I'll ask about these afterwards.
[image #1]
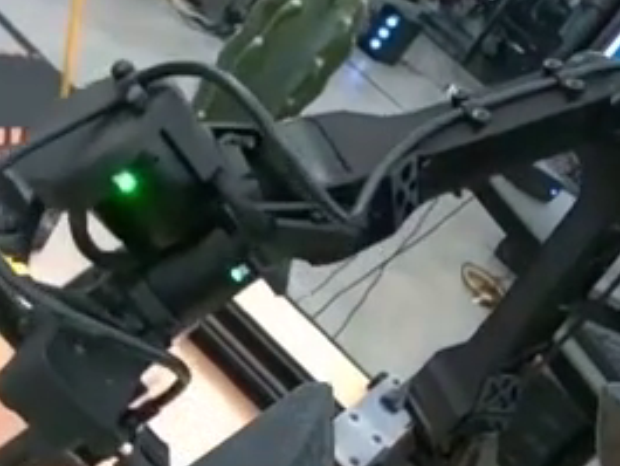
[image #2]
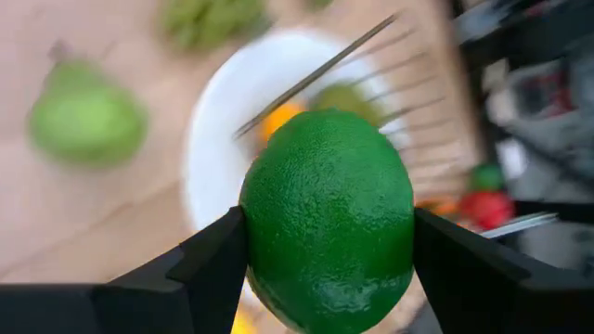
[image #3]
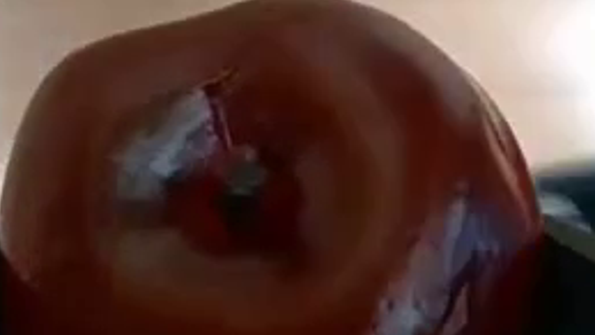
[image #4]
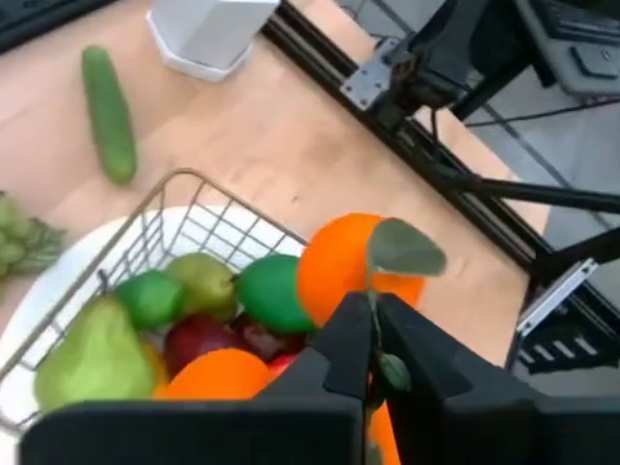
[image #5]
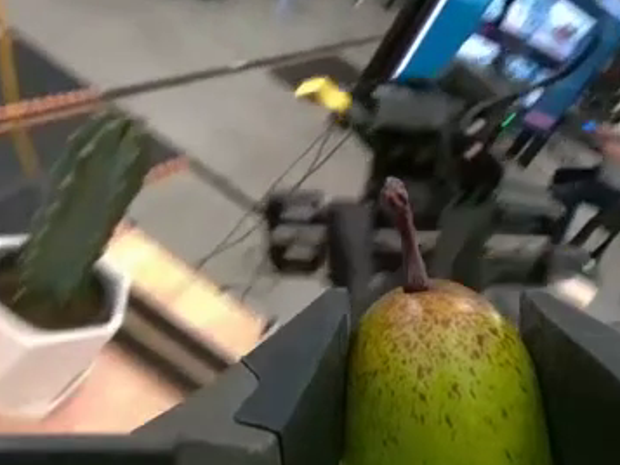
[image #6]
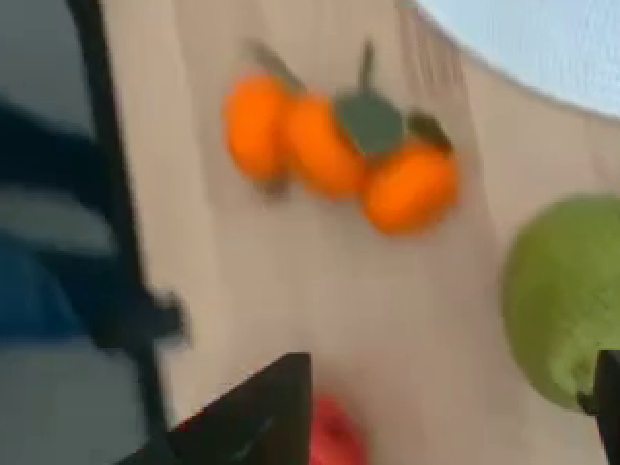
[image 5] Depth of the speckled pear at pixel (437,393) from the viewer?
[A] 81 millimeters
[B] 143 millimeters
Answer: [A]
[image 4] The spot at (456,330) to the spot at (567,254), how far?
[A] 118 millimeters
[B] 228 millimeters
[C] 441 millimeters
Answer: [B]
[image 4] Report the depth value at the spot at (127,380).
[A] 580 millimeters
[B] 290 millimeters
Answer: [B]
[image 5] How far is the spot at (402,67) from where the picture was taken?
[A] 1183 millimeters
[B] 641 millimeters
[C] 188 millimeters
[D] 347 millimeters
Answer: [A]
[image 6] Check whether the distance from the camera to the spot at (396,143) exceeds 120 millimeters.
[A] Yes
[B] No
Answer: [A]
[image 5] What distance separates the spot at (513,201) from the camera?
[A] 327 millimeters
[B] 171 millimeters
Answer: [A]
